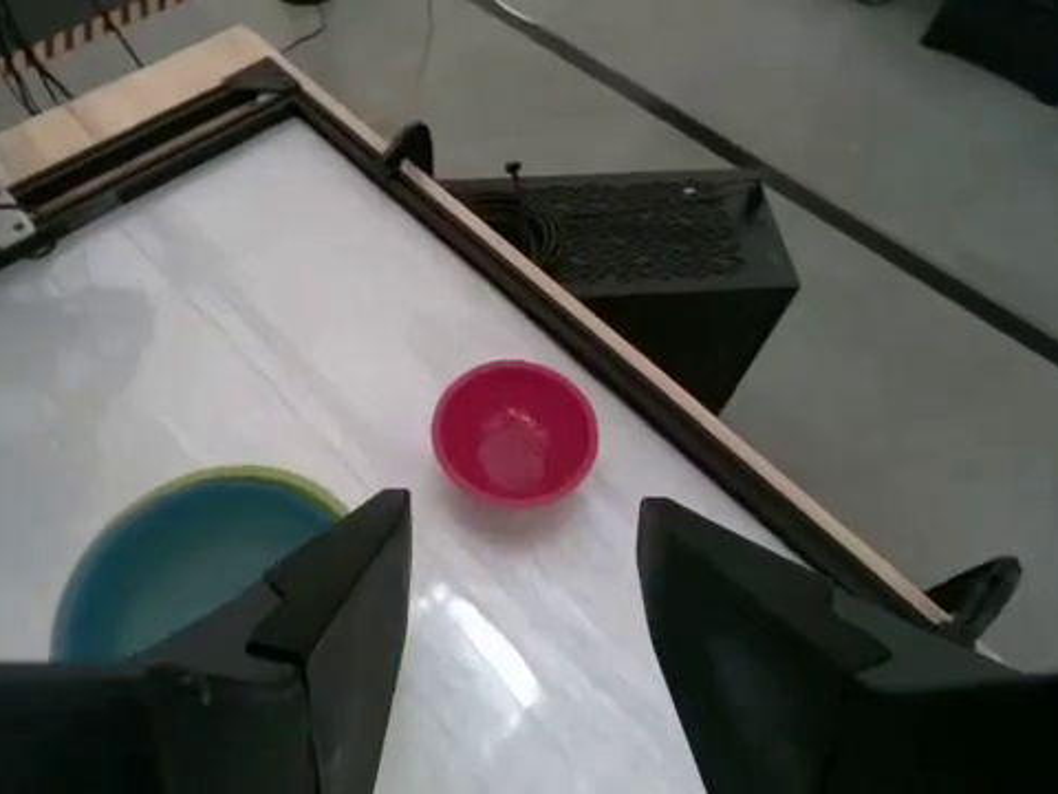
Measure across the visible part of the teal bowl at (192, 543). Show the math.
Physical size ≈ 16.8 cm
Opposite edges: (53, 631), (299, 477)
Apparent size = √((299 − 53)² + (631 − 477)²) = 290 px
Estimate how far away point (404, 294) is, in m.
0.667
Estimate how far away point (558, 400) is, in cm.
55.0
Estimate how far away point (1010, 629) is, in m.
1.275
